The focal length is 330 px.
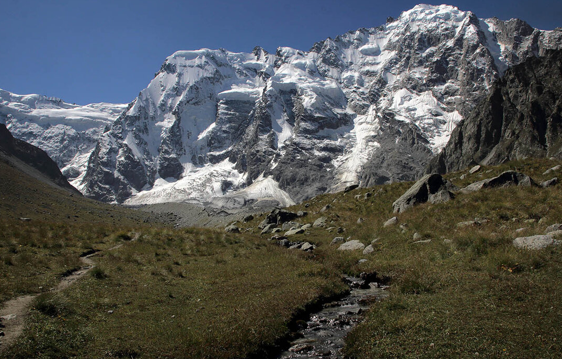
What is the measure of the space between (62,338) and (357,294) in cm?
1339

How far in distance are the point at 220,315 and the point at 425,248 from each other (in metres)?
13.2

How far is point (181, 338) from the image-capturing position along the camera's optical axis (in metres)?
11.5

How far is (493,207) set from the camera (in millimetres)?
22198

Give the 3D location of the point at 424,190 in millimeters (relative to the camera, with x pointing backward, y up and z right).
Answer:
(-30010, -1092, 13267)

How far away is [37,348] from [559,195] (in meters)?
27.4

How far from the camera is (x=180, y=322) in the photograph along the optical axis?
13.0 meters

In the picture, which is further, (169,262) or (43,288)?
(169,262)

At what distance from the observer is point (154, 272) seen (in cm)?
1971

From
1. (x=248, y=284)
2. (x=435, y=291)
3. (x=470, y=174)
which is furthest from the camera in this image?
(x=470, y=174)

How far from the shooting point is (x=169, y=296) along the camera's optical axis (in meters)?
16.0

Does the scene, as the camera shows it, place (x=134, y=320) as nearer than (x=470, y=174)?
Yes

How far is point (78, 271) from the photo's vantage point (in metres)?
18.8

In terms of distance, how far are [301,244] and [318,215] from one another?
1230 cm

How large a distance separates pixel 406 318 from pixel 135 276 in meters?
14.5

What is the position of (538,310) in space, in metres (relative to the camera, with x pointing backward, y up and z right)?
(-10.59, -4.34, 8.54)

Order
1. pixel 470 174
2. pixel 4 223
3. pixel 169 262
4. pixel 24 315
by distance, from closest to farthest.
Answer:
1. pixel 24 315
2. pixel 169 262
3. pixel 4 223
4. pixel 470 174

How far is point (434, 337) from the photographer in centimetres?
1040

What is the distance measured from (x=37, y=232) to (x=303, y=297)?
22.8 m

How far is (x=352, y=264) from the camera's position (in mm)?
22957

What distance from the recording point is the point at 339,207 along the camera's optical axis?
4155 centimetres

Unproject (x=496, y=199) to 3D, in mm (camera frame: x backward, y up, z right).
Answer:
(-23311, -1454, 15531)

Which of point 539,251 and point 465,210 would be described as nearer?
point 539,251
